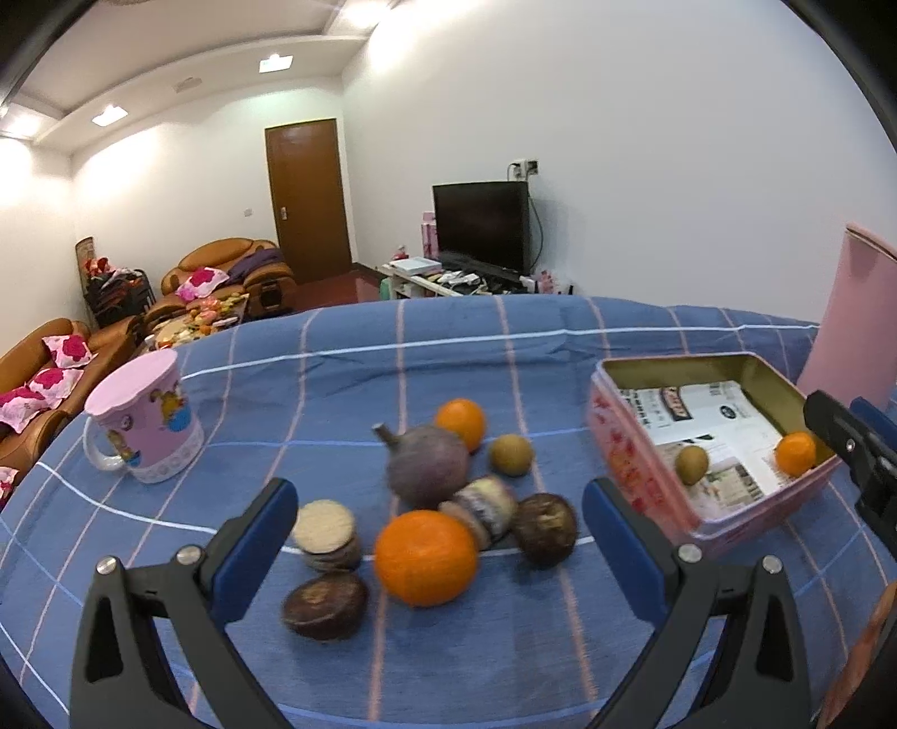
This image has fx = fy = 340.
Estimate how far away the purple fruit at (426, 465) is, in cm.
18.3
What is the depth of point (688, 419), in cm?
23.3
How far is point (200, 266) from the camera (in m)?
2.848
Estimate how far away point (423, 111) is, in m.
1.909
